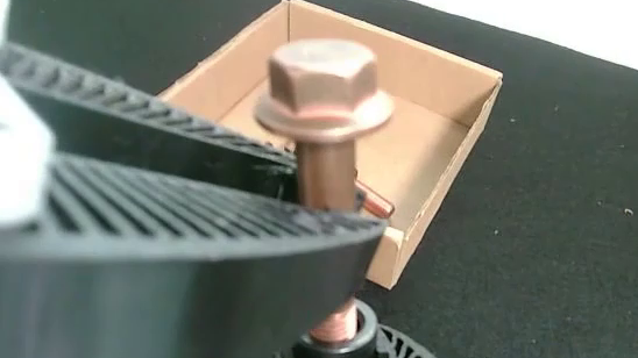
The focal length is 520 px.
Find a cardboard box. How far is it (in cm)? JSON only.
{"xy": [442, 92], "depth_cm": 34.4}
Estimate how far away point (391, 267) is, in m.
0.257
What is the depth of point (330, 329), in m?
0.112
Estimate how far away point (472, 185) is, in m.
0.322
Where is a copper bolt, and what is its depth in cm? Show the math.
Position in the image: (324, 100)
Edges: (257, 103), (362, 133)
Size in the image = √((362 - 257)² + (133 - 103)²) = 109 px
Real size ≈ 1.6 cm
Distance from the camera = focal length × real size / size in the image = 520 × 1.6 / 109 = 7.6 cm
